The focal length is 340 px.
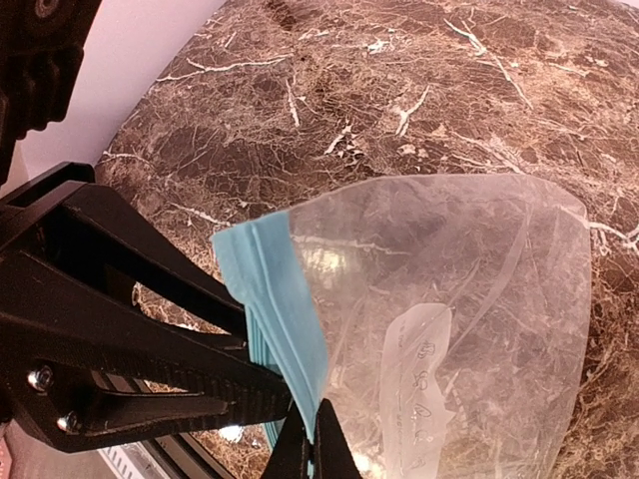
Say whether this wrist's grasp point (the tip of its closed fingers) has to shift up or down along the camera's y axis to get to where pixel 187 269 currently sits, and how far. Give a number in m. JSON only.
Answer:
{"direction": "up", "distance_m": 0.044}

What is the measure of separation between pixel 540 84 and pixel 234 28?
475mm

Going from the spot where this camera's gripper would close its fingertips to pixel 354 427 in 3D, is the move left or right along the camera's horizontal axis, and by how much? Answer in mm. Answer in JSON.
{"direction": "right", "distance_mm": 33}

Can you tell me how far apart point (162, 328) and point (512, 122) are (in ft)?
1.038

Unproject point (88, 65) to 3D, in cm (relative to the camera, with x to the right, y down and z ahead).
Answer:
(-39.1, -30.8, 45.9)

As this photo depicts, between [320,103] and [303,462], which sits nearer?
[303,462]

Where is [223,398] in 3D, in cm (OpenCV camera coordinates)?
(-2.2, 4.0, 7.8)

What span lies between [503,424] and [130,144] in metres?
0.587

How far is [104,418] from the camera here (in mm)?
77

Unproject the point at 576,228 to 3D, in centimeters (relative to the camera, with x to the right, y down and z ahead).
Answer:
(20.9, -1.0, 21.2)

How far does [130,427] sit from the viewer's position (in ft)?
0.250

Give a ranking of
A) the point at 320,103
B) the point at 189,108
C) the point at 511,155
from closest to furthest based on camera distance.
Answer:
the point at 511,155
the point at 320,103
the point at 189,108

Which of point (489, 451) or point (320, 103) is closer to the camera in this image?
point (489, 451)

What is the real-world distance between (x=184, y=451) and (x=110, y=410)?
248mm

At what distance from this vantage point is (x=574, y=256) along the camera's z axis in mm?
207

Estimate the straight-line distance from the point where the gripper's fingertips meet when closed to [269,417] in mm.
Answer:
16

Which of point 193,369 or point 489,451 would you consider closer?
point 193,369

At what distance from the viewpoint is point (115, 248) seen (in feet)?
0.266

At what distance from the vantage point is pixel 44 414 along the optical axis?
0.064 metres

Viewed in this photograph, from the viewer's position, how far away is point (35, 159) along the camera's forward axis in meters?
0.439

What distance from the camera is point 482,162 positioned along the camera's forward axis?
0.858 feet

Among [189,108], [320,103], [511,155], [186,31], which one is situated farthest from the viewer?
[186,31]

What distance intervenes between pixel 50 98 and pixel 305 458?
10.2cm

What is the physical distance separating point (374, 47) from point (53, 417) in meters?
0.425

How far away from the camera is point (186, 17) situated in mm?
549

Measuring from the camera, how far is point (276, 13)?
0.465 metres

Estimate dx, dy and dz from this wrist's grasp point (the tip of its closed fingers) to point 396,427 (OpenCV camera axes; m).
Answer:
(0.062, 0.083, 0.123)
